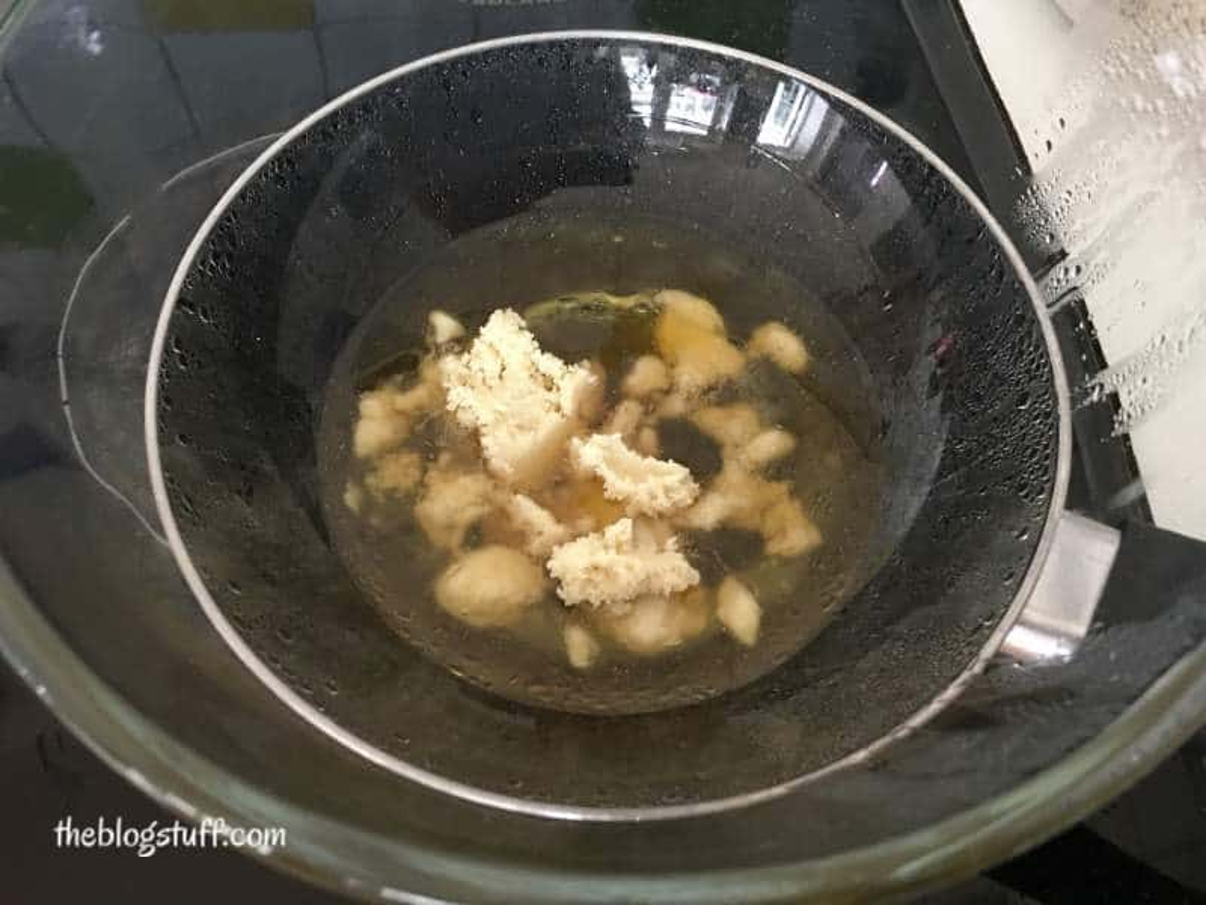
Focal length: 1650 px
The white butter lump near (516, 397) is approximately 3.3 cm in width.
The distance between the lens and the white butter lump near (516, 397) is 34.8 cm.
